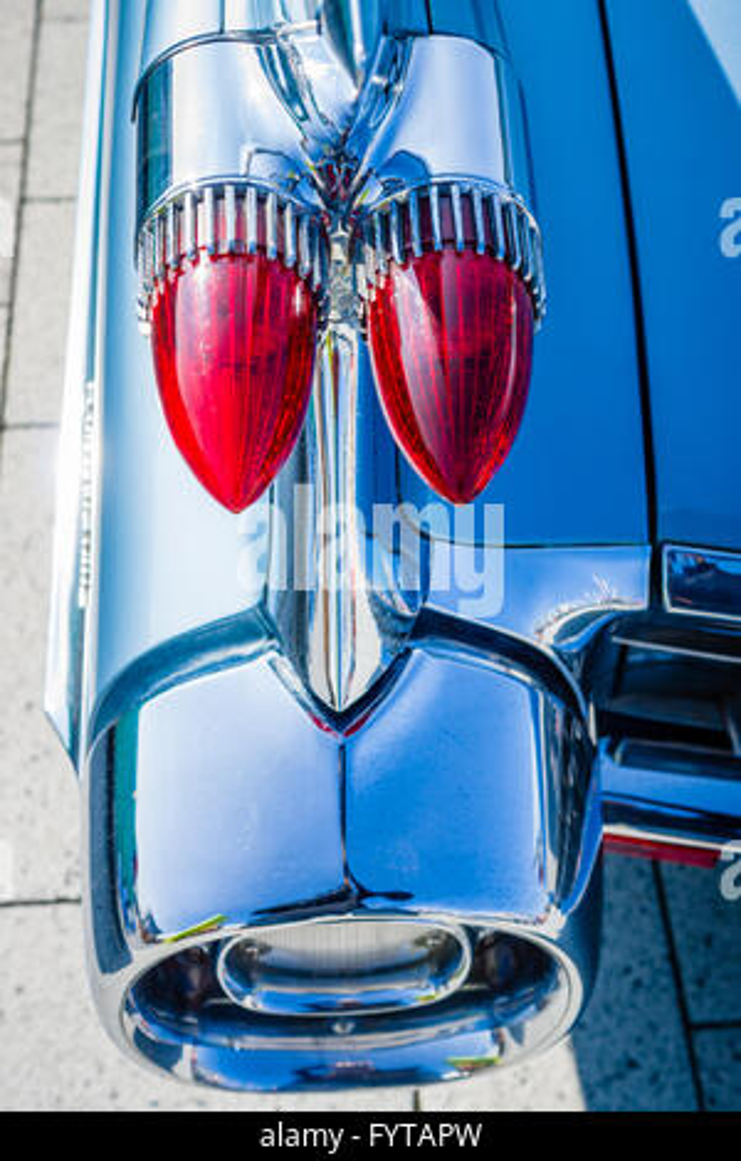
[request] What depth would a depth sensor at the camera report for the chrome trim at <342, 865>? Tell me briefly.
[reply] That's 91.7 centimetres.
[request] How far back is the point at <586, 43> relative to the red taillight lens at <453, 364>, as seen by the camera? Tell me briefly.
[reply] The gap is 26.5 centimetres.
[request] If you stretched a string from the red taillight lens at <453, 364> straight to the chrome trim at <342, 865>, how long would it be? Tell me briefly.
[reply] Roughly 27.9 centimetres in a straight line.
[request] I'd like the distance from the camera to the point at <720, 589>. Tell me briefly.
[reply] 100.7 centimetres or so.
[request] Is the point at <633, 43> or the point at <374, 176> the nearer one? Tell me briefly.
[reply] Pretty sure it's the point at <374, 176>.
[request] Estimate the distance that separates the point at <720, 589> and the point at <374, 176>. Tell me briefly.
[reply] roughly 32.3 centimetres
